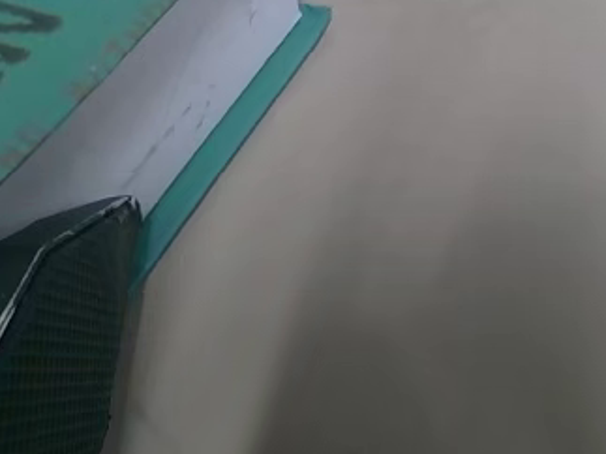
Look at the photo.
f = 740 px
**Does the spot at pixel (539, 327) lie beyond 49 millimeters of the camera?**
yes

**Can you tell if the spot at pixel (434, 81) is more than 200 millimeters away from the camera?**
no

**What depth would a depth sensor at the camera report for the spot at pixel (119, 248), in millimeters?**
95

